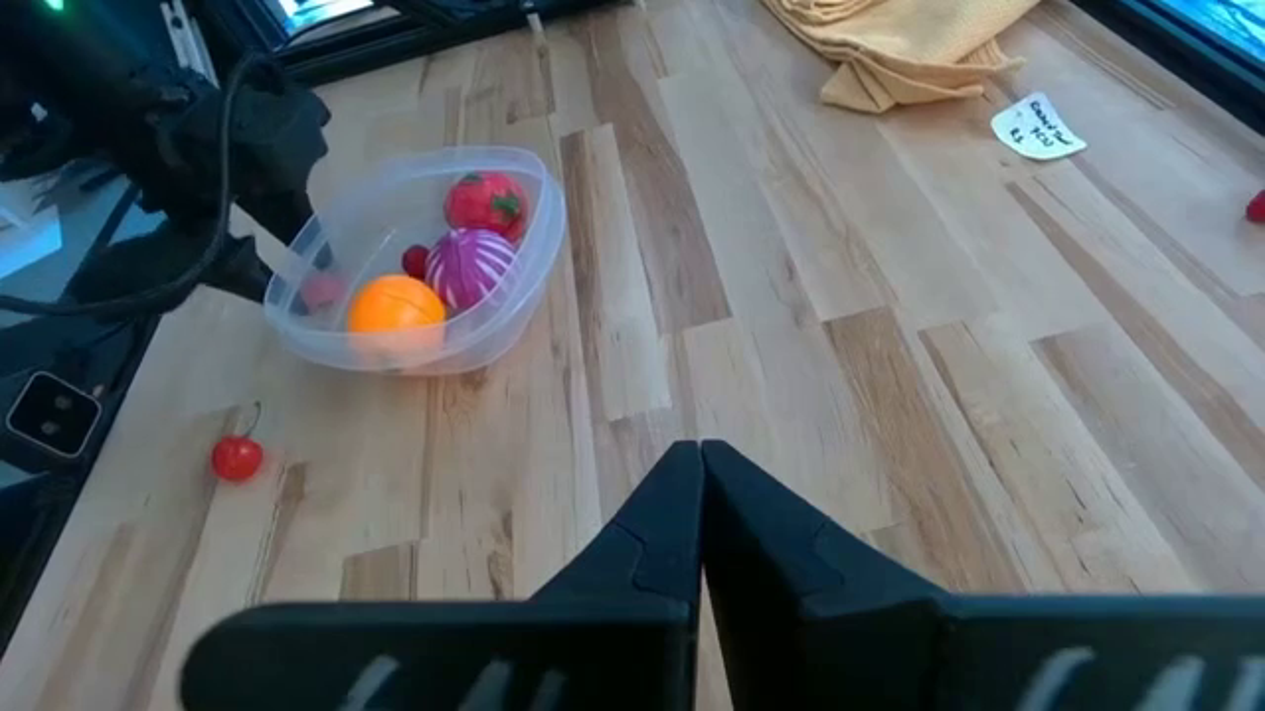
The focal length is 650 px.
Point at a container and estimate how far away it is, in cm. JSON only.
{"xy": [384, 218], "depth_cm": 43.5}
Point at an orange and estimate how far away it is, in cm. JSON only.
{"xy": [398, 305], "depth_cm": 34.3}
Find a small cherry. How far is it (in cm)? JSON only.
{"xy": [240, 453], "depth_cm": 35.5}
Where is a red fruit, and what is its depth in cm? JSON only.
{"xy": [485, 204], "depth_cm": 39.9}
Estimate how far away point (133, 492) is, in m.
0.37
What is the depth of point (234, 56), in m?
0.63
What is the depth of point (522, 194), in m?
0.40
